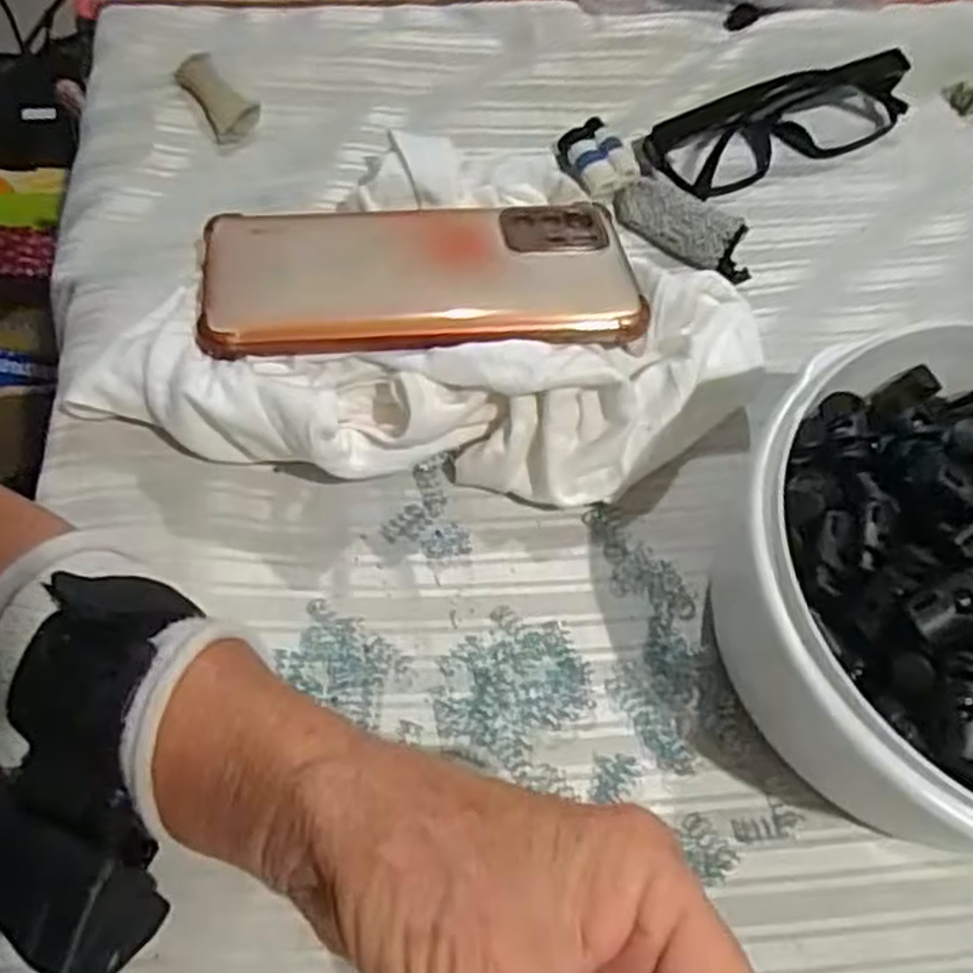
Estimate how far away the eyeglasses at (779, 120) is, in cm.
39.9
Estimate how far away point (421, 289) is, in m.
0.325
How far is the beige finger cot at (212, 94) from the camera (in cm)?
39.6
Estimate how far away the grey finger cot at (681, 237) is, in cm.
37.5
